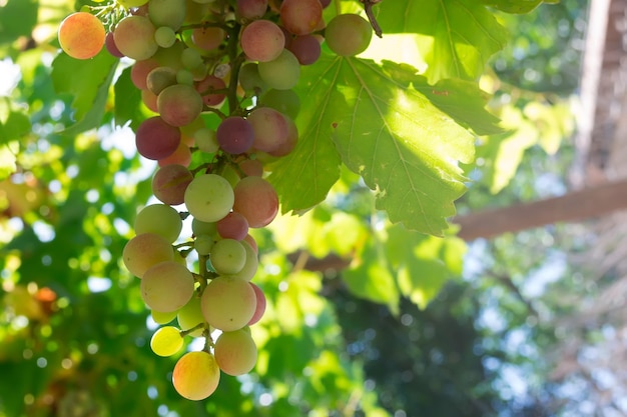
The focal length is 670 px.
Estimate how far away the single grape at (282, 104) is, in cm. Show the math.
Opposite edges: (261, 96), (298, 112)
Actual size ~ 2.2 cm
Size in pixels = sqrt((298 - 261)**2 + (112 - 96)**2) = 40 px
Depth = focal length * actual size / size in pixels = 670 * 2.2 / 40 = 36.9 cm
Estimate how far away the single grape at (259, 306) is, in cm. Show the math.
Opposite edges: (253, 283), (251, 325)
Actual size ~ 2.0 cm
Size in pixels = sqrt((253 - 251)**2 + (325 - 283)**2) = 42 px
Depth = focal length * actual size / size in pixels = 670 * 2.0 / 42 = 31.9 cm
